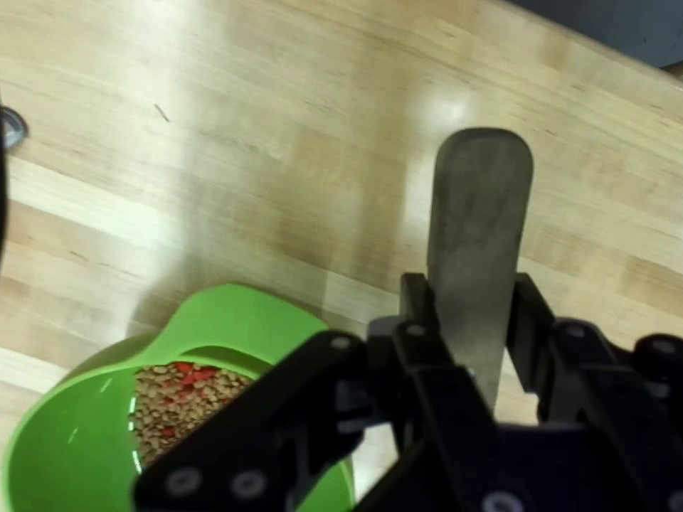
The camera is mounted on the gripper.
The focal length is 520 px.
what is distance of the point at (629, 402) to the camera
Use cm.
The camera is 9.1 cm from the point at (629, 402).
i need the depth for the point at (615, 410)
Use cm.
8.9 cm or so.
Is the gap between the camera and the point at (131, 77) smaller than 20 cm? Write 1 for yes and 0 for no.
0
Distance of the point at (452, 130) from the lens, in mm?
296 mm or so.
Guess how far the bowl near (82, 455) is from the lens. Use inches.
13.4 in.
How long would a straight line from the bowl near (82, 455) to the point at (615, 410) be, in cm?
Looks like 34.1 cm.
